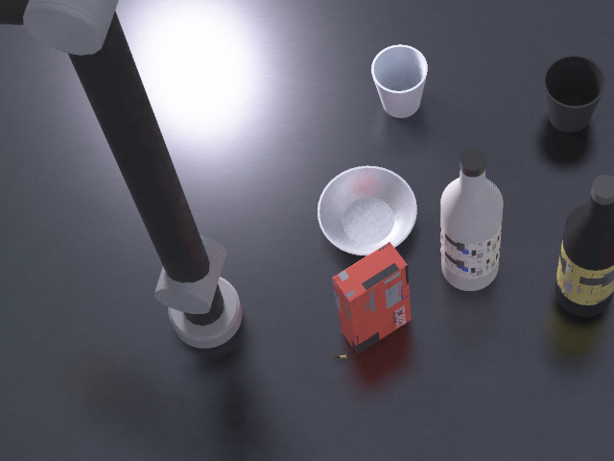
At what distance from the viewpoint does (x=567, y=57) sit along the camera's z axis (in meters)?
2.014

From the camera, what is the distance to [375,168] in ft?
6.651

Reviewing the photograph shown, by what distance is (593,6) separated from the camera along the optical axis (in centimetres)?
214.9

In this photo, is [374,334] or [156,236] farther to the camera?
[374,334]

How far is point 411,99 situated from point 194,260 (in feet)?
1.430

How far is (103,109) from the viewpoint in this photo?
1.447 meters

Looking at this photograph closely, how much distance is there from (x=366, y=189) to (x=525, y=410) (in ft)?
1.225

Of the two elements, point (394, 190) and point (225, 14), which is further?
point (225, 14)

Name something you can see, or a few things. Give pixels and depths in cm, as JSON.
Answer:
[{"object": "bowl", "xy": [366, 209], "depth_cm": 203.8}, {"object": "cup", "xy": [400, 79], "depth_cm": 210.4}]

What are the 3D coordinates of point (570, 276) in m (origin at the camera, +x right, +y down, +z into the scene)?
(0.327, 0.057, 1.859)

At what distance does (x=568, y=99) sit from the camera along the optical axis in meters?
2.084

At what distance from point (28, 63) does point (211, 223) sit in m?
0.387

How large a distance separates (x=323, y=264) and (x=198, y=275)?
0.816 feet

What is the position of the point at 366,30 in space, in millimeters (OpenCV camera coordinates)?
(85, -289, 2165)

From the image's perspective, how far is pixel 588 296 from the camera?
6.191 feet

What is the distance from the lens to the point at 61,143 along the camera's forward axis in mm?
2128

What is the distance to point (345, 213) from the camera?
203.8 centimetres

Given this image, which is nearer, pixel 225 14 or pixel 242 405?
pixel 242 405
